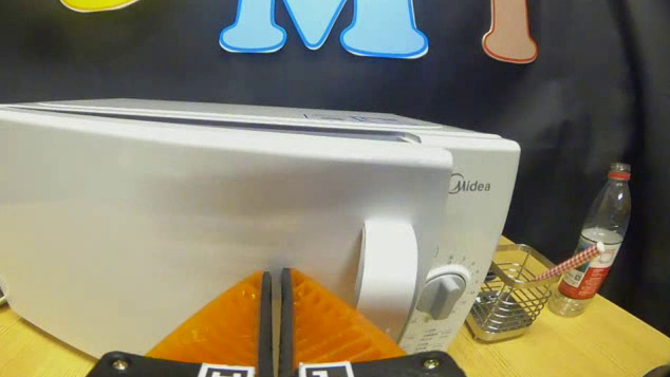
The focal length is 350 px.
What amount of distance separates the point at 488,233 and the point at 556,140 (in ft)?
1.758

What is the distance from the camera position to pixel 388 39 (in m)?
0.497

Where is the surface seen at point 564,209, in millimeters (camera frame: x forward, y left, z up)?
(629, -500, -75)

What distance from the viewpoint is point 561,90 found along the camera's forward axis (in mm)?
562

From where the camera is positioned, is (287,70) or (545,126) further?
(545,126)

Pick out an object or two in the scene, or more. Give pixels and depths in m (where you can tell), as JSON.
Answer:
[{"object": "clear bottle", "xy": [596, 233]}, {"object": "microwave door", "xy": [186, 228], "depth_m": 0.135}, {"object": "door handle", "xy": [387, 276]}, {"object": "striped straw", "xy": [566, 264]}, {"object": "control knob", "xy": [443, 291], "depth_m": 0.199}, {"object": "wire basket", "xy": [513, 291]}]

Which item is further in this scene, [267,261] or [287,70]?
[287,70]

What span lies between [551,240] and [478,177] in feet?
2.080

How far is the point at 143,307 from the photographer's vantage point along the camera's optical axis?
6.02 inches

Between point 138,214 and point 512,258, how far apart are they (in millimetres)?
411

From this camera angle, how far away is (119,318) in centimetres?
15.8

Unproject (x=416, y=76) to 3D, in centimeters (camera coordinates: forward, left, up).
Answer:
(52.2, -13.8, 20.1)

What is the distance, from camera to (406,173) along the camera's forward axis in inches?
5.21

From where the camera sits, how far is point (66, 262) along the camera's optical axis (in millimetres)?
146

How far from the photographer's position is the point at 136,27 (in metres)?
0.440

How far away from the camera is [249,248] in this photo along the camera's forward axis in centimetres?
13.9

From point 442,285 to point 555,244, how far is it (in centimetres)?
63.9
